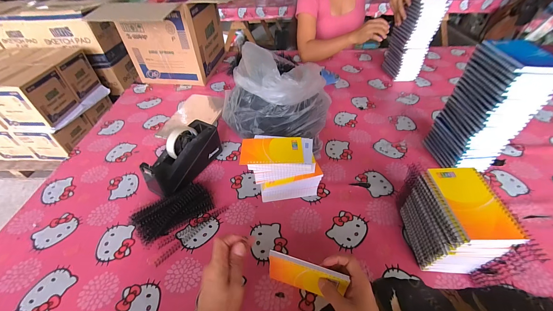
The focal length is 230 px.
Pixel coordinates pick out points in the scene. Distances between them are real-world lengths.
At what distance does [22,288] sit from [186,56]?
2.622ft

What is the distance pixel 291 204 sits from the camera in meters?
0.557

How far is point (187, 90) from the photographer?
985 mm

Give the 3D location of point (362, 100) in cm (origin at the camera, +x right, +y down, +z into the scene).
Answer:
(32.0, -20.6, 87.3)

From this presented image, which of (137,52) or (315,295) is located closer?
(315,295)

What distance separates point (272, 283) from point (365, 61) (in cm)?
105.9

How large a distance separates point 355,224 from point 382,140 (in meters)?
0.311

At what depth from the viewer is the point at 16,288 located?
0.444 metres

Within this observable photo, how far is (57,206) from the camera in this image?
580 millimetres

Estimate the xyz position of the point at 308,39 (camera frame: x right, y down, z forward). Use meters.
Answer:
(0.140, -0.517, 1.041)

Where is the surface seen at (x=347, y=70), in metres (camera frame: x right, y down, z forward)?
(0.321, -0.385, 1.059)

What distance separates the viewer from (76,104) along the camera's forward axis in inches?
73.11

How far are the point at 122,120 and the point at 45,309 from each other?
592 mm

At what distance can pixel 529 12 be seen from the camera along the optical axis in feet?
5.758

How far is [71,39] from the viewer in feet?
6.734

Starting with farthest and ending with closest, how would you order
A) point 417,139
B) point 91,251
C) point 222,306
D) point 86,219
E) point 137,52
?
point 137,52 → point 417,139 → point 86,219 → point 91,251 → point 222,306

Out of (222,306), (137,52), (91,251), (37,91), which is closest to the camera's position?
(222,306)

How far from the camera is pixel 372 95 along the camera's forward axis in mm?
894

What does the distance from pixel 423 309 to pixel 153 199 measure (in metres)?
0.606

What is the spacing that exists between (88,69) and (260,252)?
2374mm

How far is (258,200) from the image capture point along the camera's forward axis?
0.568m

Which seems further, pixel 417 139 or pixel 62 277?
pixel 417 139

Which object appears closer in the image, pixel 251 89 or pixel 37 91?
pixel 251 89
